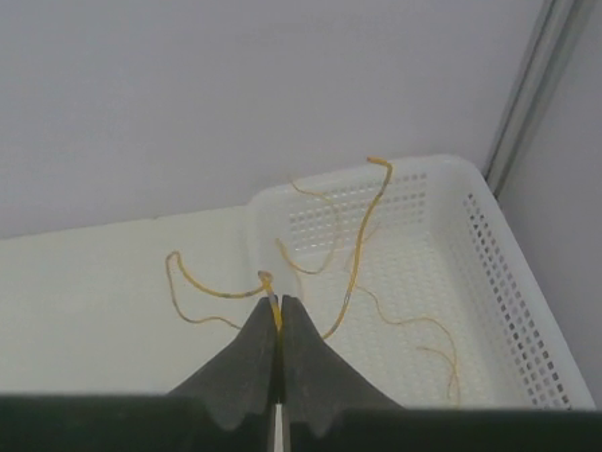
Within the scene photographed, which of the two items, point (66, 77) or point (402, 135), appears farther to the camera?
point (402, 135)

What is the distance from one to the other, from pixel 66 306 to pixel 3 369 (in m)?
0.103

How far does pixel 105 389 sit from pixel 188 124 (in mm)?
317

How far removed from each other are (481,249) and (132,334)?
0.417 m

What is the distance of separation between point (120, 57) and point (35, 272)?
33.4 centimetres

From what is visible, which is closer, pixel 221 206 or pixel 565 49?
pixel 565 49

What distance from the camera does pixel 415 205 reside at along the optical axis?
0.640m

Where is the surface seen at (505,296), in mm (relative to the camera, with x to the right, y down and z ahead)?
(210, 73, 537)

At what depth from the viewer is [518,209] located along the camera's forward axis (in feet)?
2.214

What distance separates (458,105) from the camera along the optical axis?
613 mm

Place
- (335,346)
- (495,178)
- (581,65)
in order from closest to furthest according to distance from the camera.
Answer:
(581,65) → (335,346) → (495,178)

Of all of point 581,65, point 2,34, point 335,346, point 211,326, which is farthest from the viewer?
point 211,326

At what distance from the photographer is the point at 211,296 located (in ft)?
2.112

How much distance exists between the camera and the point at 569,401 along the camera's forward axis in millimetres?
449

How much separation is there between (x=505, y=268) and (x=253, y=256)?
0.849ft

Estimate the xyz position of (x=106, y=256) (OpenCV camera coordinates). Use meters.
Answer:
(-0.258, 0.041, 0.686)

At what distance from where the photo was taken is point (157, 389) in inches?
22.80

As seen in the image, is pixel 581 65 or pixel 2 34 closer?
pixel 2 34

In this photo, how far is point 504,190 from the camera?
706mm

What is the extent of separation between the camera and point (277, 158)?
64.9cm

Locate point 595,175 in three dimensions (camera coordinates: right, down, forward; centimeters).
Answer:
(28.3, -4.8, 51.0)

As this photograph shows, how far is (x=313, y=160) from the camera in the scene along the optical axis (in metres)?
0.662

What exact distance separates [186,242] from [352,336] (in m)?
0.257
